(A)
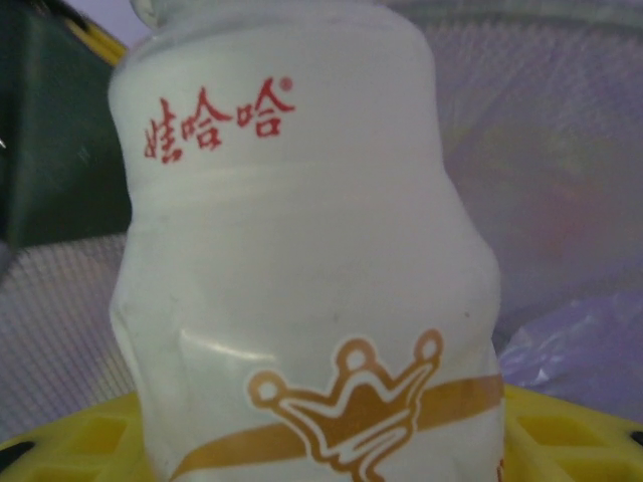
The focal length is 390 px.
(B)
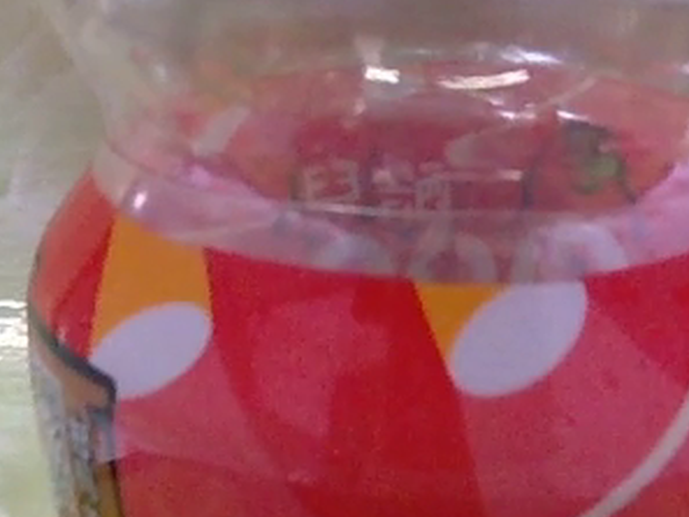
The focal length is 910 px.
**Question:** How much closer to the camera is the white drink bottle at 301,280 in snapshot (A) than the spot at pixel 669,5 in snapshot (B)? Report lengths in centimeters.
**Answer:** 3.3 cm

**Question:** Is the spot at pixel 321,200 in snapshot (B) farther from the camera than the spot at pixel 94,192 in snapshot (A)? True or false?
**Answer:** False

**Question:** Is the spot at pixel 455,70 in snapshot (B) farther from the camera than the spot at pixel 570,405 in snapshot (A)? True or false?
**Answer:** True

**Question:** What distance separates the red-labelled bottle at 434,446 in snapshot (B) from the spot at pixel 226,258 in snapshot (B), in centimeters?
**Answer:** Roughly 1.9 cm

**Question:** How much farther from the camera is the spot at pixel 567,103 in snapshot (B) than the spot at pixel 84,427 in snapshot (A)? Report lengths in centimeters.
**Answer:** 2.2 cm

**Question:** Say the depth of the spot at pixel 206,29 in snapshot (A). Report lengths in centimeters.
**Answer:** Roughly 6.3 cm

